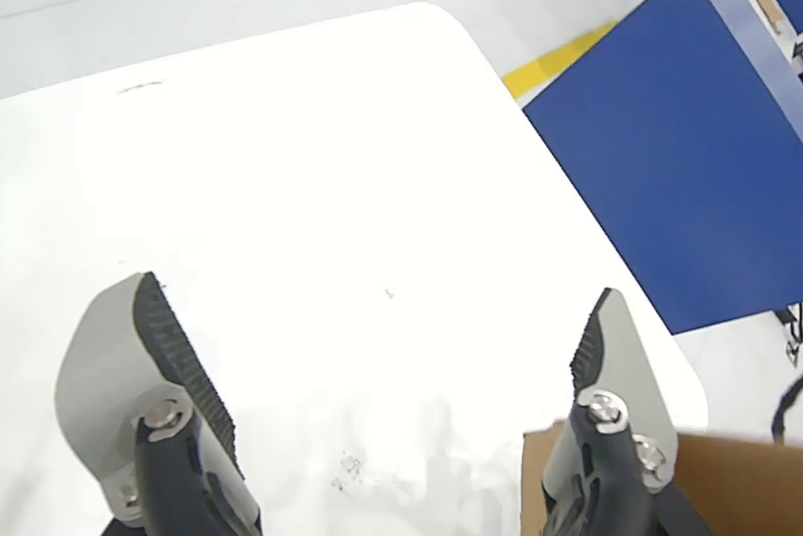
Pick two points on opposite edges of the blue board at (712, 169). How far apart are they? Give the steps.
True size: about 60.0 cm
Endpoints: (617, 26), (799, 300)
Size in the image = sqrt((799 - 617)^2 + (300 - 26)^2) = 329 px
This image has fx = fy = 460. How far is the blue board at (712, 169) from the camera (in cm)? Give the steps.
Distance from the camera = focal length * true size / size in the image = 460 * 60.0 / 329 = 83.9 cm
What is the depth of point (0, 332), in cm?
22.6
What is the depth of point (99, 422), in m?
0.08
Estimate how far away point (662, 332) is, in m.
0.54
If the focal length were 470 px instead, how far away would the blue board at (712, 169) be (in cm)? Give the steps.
Distance from the camera = focal length * true size / size in the image = 470 * 60.0 / 329 = 85.7 cm
